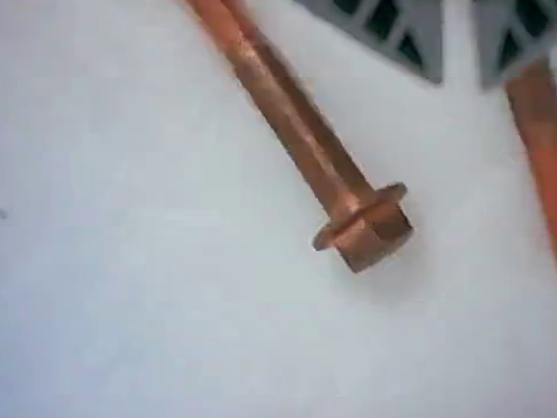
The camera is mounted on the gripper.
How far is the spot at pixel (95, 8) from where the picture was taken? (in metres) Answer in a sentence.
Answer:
In this image, the depth of the spot at pixel (95, 8) is roughly 0.226 metres.
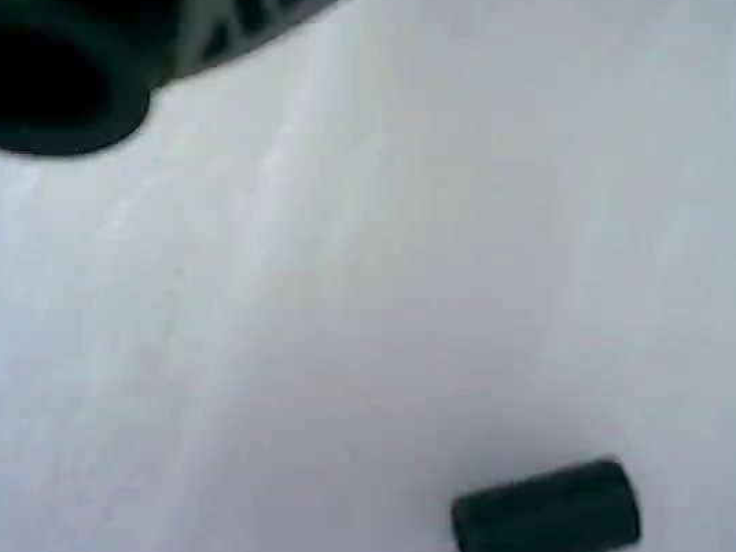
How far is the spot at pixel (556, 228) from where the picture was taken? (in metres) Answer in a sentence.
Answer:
In this image, the depth of the spot at pixel (556, 228) is roughly 0.277 metres.
